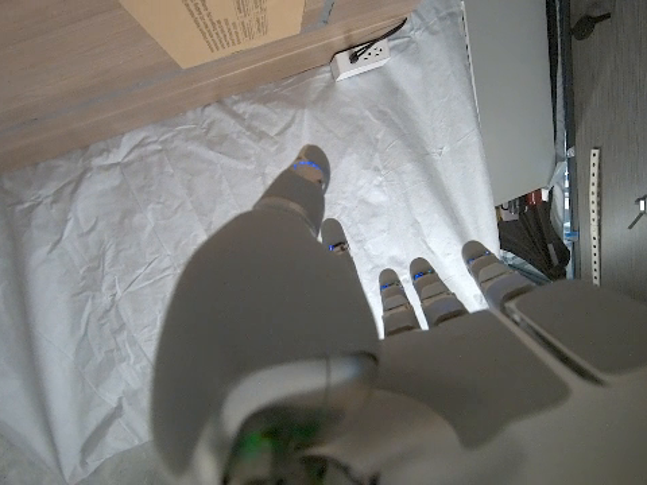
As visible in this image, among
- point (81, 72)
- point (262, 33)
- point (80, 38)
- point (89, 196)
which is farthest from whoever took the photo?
point (89, 196)

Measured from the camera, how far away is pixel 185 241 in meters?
0.853

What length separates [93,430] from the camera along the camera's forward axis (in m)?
0.968

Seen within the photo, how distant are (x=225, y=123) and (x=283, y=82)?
0.182m

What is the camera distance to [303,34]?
574 millimetres

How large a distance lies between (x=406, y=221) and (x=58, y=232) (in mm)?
951

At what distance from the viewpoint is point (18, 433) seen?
3.054 ft

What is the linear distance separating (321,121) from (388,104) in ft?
0.637

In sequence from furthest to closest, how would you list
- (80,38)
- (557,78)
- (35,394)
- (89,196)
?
1. (557,78)
2. (35,394)
3. (89,196)
4. (80,38)

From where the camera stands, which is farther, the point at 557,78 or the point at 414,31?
the point at 557,78

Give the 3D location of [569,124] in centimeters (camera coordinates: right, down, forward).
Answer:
(126.7, -55.5, 154.6)

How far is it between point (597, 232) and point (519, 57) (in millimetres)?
934

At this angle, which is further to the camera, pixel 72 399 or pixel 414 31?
pixel 72 399

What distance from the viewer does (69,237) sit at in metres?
0.807

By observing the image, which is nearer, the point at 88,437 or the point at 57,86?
the point at 57,86

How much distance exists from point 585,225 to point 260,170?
180.6 cm

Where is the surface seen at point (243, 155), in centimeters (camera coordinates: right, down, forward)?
(-21.6, -21.4, 82.1)

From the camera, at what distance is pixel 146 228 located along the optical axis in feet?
2.731

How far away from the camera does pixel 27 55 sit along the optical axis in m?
0.356

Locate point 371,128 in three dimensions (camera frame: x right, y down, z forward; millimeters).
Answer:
(132, -287, 837)

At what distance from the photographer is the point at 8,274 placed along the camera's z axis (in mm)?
831

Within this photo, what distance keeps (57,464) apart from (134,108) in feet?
3.595

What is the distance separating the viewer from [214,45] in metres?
0.318
